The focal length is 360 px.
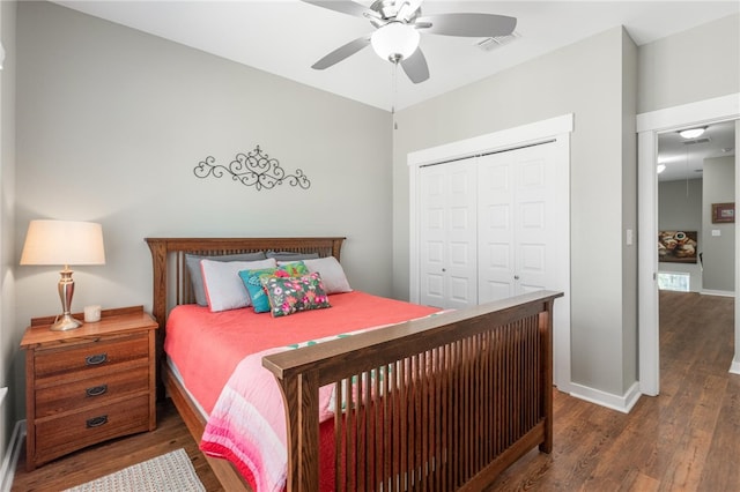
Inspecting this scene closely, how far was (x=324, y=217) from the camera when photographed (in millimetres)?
3725

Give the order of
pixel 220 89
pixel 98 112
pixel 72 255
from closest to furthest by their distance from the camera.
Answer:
1. pixel 72 255
2. pixel 98 112
3. pixel 220 89

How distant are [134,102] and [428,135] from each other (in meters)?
2.68

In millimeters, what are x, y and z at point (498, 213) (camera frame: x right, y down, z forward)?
(1182, -302, 3314)

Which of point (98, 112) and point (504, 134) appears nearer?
point (98, 112)

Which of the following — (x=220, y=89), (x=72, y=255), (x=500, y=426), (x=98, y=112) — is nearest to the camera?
(x=500, y=426)

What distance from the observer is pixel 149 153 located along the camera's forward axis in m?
2.69

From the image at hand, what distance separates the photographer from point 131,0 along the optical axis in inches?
90.9

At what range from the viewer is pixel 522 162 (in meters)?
3.13

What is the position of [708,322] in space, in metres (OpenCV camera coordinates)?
(4.37, 0.99, 4.67)

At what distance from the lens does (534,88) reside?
303 cm

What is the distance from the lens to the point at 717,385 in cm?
287

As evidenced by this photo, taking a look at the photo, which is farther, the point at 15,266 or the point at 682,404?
the point at 682,404

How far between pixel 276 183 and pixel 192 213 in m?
0.80

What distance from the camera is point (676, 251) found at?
781 cm

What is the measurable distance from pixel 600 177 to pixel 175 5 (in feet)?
10.4

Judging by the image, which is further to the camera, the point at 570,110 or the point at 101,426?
the point at 570,110

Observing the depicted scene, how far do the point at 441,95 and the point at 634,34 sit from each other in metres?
1.64

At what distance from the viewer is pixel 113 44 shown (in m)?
2.55

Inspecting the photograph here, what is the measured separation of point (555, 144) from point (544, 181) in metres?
0.30

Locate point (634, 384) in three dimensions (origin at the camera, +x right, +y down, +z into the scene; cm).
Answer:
(199, 104, 272)

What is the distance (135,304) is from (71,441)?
2.95ft

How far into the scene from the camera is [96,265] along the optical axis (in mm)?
2422
